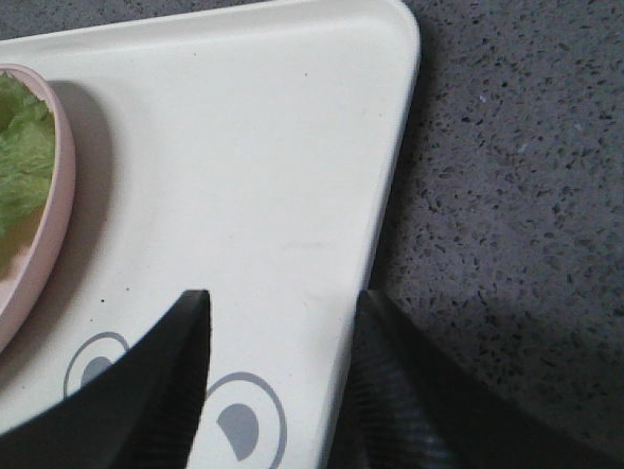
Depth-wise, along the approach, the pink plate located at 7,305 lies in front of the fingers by 8.1 cm.
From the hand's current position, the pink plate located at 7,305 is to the left.
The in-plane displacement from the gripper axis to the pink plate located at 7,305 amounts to 11.0 cm left and 4.3 cm down.
